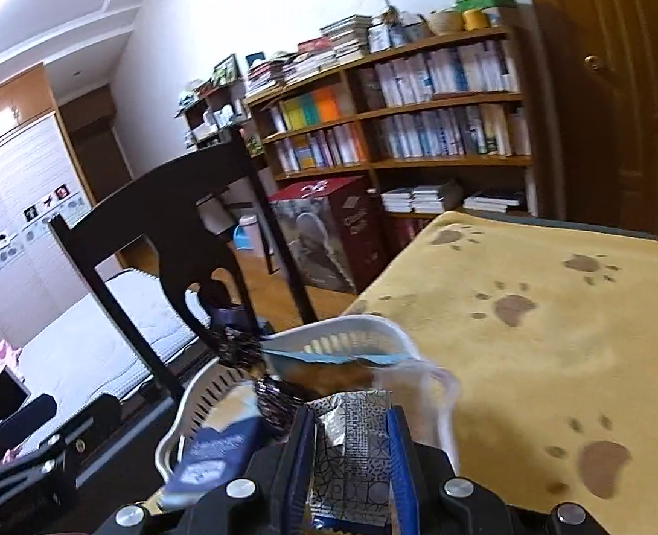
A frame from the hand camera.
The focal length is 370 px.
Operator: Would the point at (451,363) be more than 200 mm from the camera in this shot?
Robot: yes
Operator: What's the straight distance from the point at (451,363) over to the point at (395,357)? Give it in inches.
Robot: 4.1 in
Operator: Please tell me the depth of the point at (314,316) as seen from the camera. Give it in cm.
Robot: 84.1 cm
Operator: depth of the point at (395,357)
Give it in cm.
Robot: 20.9 cm
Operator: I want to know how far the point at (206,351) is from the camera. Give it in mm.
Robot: 1248 mm
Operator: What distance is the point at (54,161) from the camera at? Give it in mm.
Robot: 2894 mm
